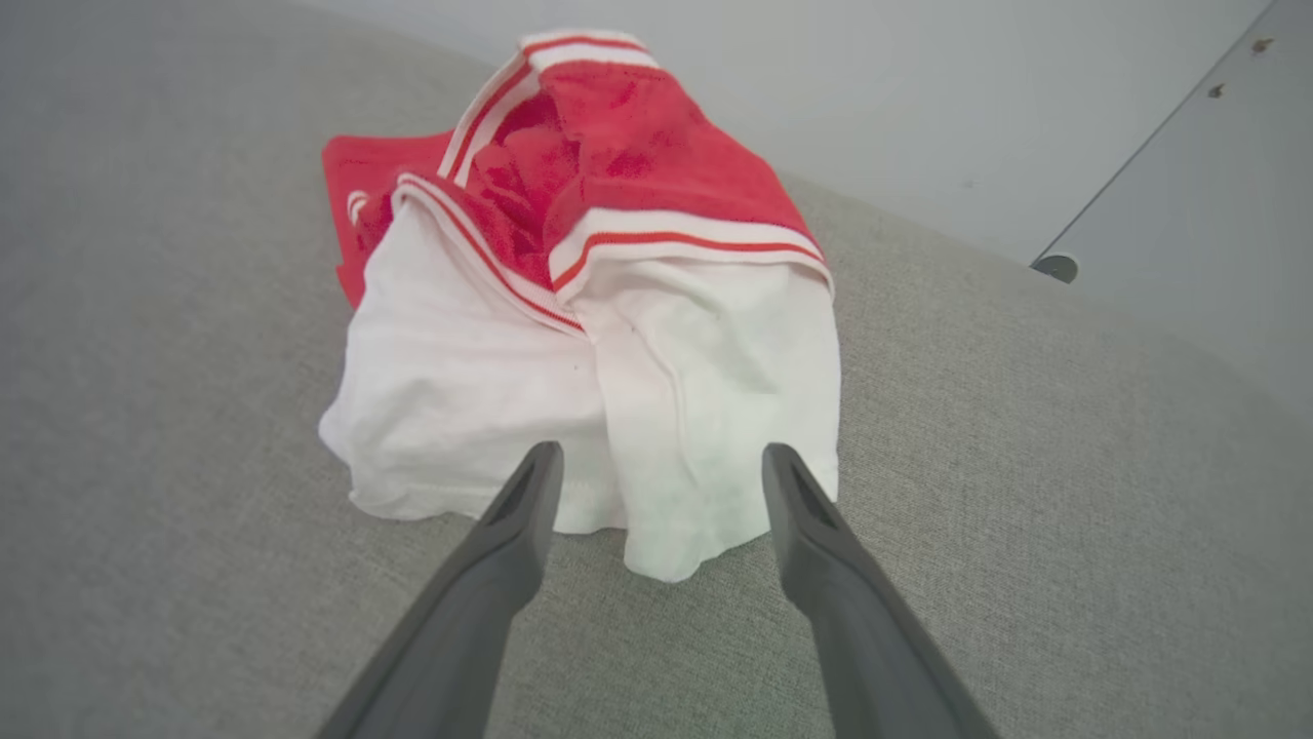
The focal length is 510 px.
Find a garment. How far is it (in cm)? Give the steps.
Pixel: (586, 273)
Opposite edges: (353, 303), (830, 308)
Apparent span = sqrt((830 - 353)^2 + (308 - 303)^2) = 477 px
Actual span ≈ 16.1 cm
Depth = focal length * actual span / apparent span = 510 * 16.1 / 477 = 17.2 cm
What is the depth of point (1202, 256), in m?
0.481
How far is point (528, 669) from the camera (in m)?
0.154
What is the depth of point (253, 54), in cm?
33.5
